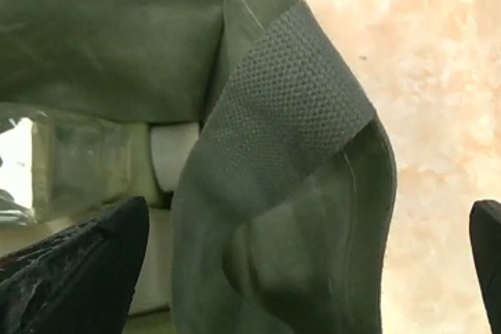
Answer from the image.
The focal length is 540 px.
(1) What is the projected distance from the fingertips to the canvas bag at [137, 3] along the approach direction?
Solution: It's 0.10 m.
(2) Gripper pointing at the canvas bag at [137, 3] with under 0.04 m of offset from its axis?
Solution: No.
